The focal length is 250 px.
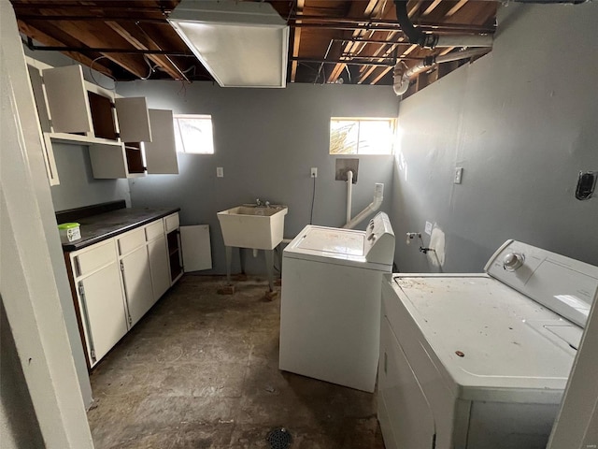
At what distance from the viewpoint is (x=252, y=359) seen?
1825 millimetres

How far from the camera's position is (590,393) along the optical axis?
35 cm

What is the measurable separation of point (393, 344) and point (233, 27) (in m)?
1.70

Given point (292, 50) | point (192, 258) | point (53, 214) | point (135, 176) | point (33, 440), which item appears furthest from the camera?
point (192, 258)

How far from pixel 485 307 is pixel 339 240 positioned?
0.98 m

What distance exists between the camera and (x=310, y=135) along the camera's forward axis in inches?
111

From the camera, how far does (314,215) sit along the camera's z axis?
9.89 ft

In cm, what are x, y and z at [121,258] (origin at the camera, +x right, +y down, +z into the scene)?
(-132, 25, 187)

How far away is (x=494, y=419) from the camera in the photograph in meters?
0.61

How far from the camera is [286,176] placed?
2.92 meters

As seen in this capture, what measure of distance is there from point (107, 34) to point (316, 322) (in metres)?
2.69

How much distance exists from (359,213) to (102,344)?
2.57 metres

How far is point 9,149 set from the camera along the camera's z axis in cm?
34

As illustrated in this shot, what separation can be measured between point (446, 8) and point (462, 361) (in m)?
1.90

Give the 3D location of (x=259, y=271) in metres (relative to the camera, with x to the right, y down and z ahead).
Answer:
(-0.50, 0.60, 3.17)

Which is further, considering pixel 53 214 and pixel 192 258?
pixel 192 258

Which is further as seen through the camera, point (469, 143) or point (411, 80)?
point (411, 80)

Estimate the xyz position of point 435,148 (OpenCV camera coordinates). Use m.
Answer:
(1.10, -0.61, 2.01)

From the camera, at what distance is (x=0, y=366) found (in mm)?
312

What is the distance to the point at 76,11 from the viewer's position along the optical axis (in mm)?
1598

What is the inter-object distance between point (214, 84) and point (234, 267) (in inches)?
82.8

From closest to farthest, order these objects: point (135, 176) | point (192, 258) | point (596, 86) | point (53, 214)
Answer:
point (596, 86), point (53, 214), point (135, 176), point (192, 258)

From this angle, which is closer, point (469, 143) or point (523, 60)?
point (523, 60)
